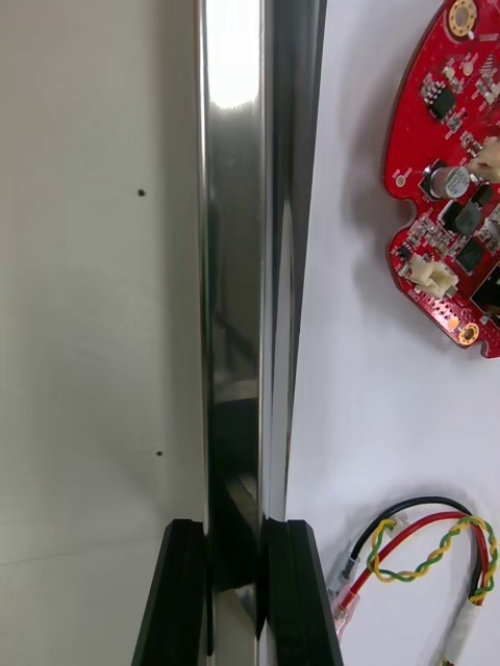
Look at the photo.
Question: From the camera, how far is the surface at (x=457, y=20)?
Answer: 0.092 m

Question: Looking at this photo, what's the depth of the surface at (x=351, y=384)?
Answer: 0.111 m

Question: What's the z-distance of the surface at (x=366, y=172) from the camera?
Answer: 0.098 m

